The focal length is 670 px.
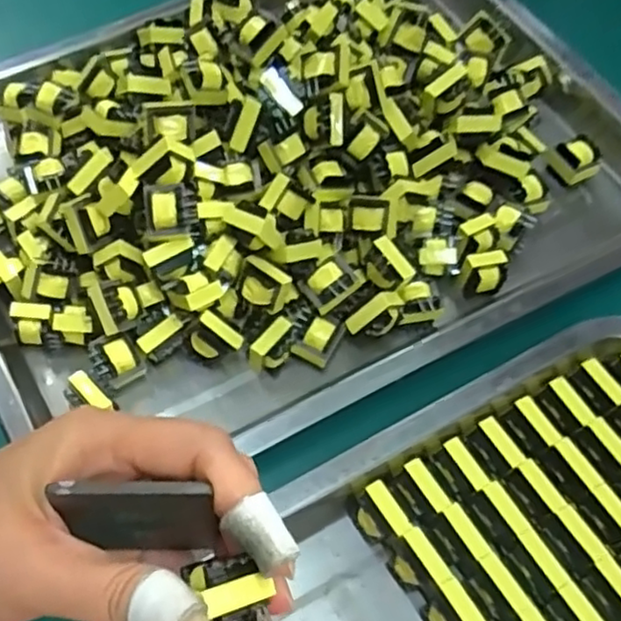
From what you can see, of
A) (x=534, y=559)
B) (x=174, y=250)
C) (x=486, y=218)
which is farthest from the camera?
(x=486, y=218)

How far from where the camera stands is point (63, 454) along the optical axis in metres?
0.189

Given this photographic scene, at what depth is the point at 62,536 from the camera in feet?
0.591

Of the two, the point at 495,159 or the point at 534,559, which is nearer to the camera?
the point at 534,559

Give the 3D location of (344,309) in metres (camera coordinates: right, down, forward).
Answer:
(0.015, 0.001, 0.342)

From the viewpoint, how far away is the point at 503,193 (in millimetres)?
401

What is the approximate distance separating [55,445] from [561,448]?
0.731ft

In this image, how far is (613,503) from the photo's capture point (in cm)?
29.9

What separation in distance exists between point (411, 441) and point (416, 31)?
22.9 centimetres

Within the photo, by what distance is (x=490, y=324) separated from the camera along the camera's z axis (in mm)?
346

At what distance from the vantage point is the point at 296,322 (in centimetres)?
33.9

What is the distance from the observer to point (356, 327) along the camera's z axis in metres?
0.344

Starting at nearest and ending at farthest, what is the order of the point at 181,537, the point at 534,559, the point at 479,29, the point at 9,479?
the point at 9,479 < the point at 181,537 < the point at 534,559 < the point at 479,29

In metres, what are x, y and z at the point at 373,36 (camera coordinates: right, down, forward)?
(0.032, -0.149, 0.406)

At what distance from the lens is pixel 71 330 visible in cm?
31.5

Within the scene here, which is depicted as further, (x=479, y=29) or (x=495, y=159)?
(x=479, y=29)

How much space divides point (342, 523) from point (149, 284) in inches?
5.84

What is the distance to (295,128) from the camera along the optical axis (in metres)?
0.355

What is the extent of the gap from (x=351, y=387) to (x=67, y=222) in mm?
161

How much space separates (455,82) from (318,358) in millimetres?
167

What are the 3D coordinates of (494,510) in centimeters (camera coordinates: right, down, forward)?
(7.8, 8.7, 29.3)

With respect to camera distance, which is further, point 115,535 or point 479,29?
point 479,29

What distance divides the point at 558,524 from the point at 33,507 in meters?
0.220
